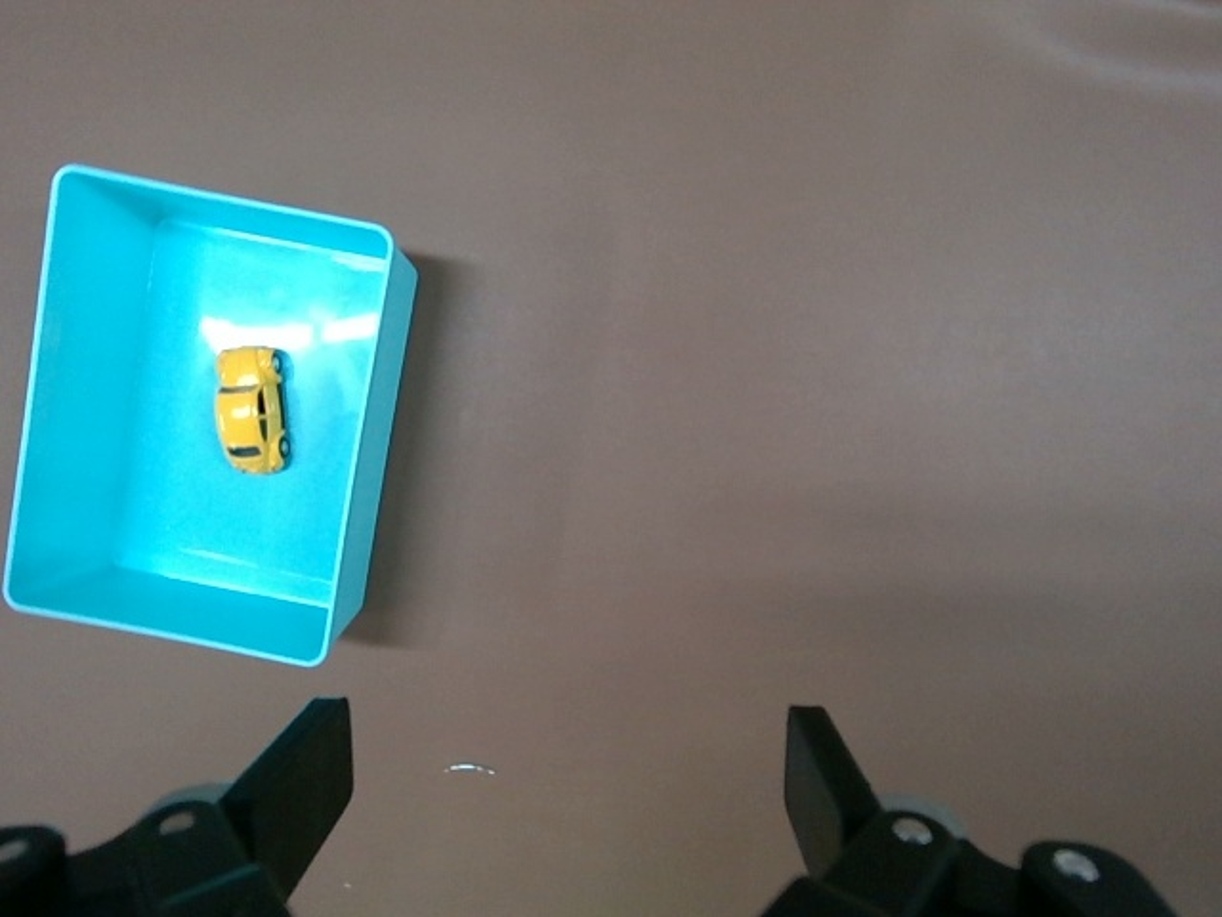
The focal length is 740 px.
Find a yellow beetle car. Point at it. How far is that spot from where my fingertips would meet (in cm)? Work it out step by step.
Where the fingertips would meet: at (570, 746), depth ≈ 16.4 cm
Yellow beetle car: at (252, 434), depth ≈ 58.8 cm
Ahead = object depth - fingertip depth = 58.8 - 16.4 = 42.4 cm
Right of the fingertips ≈ -28.0 cm
Down from the fingertips ≈ -8.8 cm
Total distance = sqrt(ahead^2 + right^2 + down^2) = sqrt(42.4^2 + (-28.0)^2 + (-8.8)^2) = 51.6 cm
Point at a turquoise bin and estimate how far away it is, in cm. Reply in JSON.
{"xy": [138, 533], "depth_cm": 63.0}
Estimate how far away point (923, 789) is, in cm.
65.0
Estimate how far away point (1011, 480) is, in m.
0.627
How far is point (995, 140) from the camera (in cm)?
60.3
